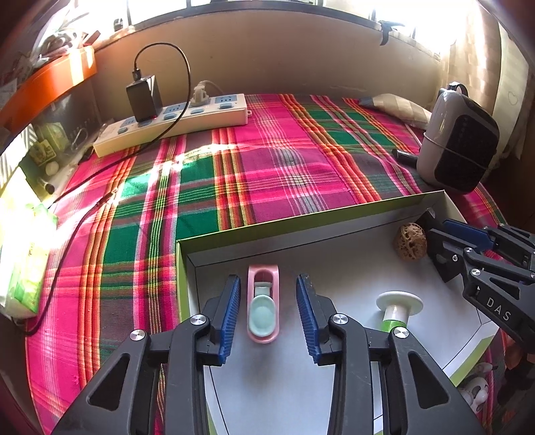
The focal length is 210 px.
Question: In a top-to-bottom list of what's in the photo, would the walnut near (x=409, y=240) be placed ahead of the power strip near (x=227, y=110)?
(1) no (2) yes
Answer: 1

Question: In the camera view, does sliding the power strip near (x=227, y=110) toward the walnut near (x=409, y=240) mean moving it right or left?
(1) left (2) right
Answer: 2

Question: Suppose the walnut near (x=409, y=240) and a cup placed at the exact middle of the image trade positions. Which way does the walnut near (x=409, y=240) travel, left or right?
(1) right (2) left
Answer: 2

